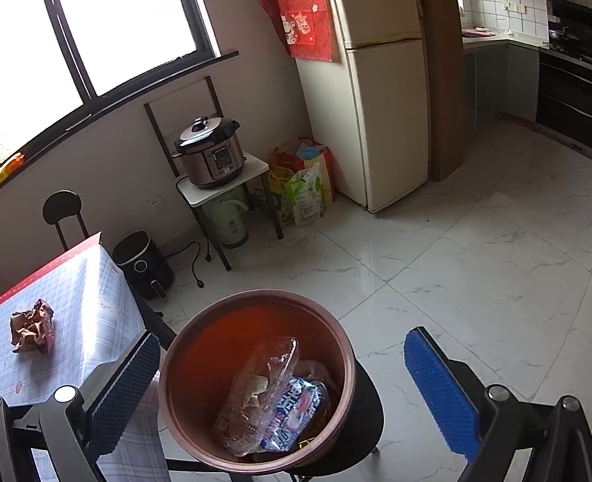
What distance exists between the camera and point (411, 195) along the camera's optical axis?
1628 mm

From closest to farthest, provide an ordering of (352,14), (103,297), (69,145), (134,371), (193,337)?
(134,371) → (193,337) → (103,297) → (352,14) → (69,145)

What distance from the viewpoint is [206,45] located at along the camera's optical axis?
1332 mm

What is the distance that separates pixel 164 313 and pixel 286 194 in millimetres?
852

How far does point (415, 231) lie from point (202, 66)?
4.366 feet

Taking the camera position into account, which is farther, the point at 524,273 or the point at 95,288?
the point at 524,273

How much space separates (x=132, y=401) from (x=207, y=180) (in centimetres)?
122.8

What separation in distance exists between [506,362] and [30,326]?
135.4 centimetres

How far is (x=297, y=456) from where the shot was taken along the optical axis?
256 mm

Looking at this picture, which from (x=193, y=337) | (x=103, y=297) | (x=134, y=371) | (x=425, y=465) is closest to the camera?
(x=134, y=371)

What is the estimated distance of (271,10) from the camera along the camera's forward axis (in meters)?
1.183

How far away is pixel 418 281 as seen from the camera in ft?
3.971

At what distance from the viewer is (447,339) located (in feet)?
3.222

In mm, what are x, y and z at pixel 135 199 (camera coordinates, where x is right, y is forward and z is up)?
(-841, 1421, 221)

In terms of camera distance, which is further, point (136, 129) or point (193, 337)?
point (136, 129)

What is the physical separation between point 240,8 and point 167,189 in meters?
1.052

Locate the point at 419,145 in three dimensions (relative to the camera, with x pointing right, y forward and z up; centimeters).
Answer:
(66.4, 147.6, 50.8)

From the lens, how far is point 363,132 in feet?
4.140

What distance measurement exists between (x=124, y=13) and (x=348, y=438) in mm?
1872

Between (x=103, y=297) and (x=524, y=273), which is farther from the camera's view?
(x=524, y=273)

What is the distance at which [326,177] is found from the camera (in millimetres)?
1618

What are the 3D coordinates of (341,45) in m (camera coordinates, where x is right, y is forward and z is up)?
(0.194, 1.039, 0.794)

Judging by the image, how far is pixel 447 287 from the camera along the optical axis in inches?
45.24
